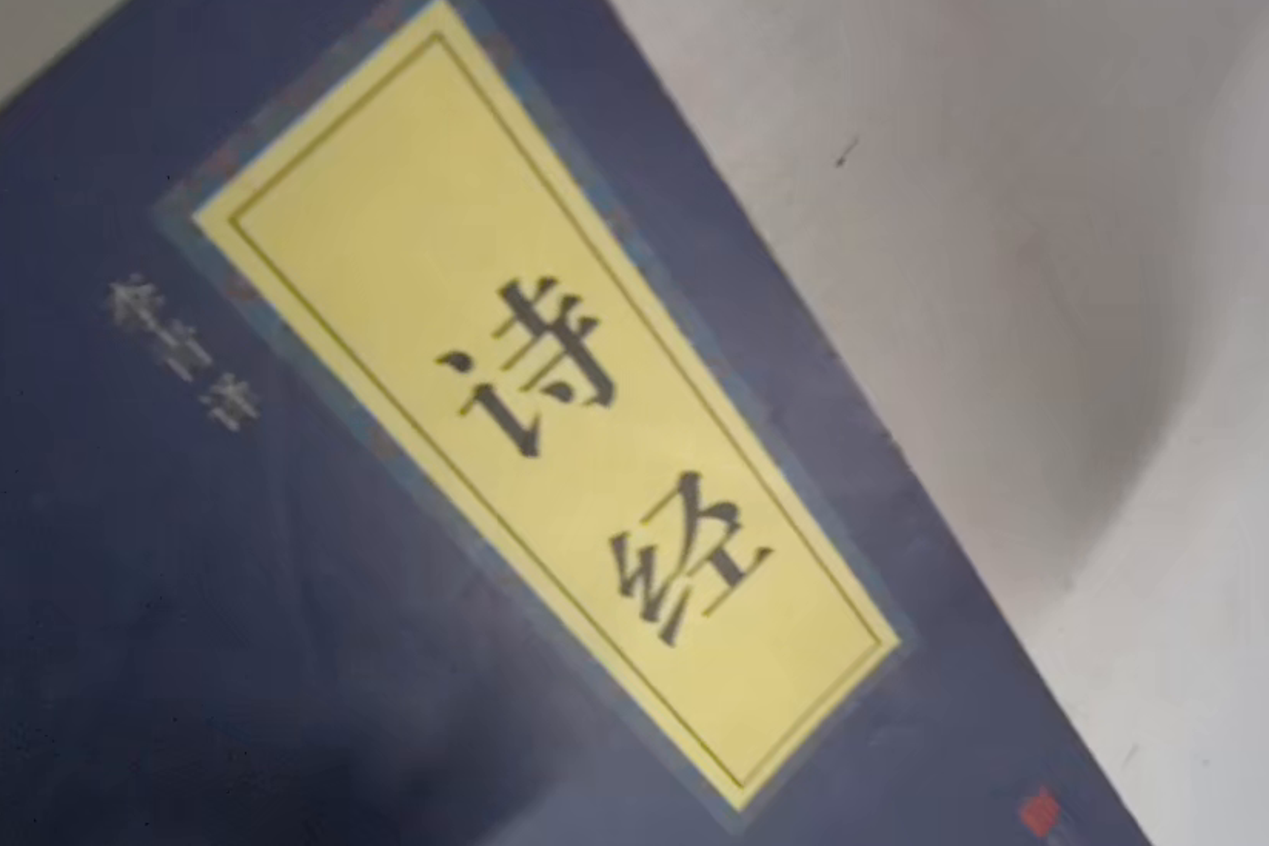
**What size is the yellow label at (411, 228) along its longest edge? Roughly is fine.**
4 in

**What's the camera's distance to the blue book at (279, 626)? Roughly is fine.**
4 in

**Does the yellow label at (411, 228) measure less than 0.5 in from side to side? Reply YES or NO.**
NO

